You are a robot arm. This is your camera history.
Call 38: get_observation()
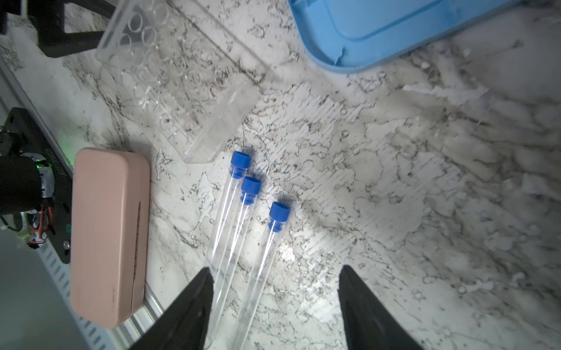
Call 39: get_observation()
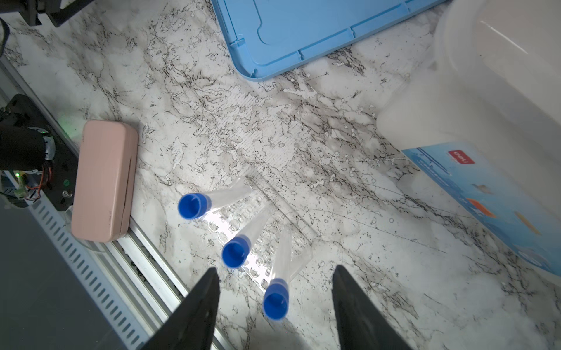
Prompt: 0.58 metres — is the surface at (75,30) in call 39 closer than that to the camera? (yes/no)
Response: Yes.

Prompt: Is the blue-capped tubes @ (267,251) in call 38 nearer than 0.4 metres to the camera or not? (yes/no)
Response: Yes.

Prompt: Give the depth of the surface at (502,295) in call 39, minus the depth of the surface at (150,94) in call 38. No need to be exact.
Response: 0.04 metres.

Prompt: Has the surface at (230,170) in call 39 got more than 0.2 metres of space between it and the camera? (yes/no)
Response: Yes.

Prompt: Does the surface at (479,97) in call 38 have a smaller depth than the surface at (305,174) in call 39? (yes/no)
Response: Yes.

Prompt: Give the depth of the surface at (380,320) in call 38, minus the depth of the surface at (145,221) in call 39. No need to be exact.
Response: -0.24 metres.

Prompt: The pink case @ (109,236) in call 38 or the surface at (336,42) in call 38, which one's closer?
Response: The surface at (336,42) in call 38.

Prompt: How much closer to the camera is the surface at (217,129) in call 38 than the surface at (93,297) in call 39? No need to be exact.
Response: 0.12 metres.

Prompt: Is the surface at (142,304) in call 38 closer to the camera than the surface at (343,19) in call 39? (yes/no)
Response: Yes.

